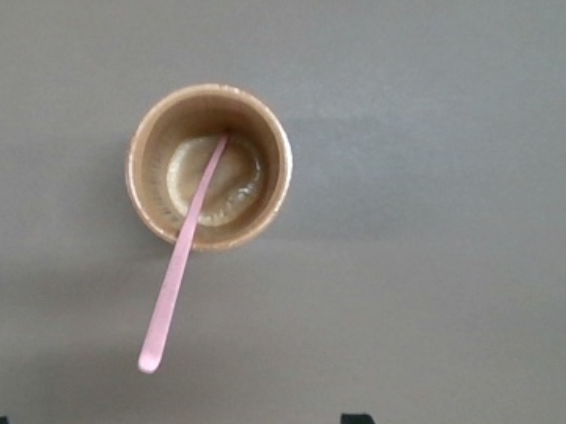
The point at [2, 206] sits 0.40 meters from the camera.
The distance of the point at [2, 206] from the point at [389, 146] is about 0.27 meters.
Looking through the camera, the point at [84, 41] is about 0.40 meters away.
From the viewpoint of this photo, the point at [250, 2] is 0.41 meters away.
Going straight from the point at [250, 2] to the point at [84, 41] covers 0.12 meters.
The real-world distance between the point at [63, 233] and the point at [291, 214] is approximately 0.16 meters.
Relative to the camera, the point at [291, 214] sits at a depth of 0.42 meters.
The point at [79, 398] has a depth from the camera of 0.41 meters.
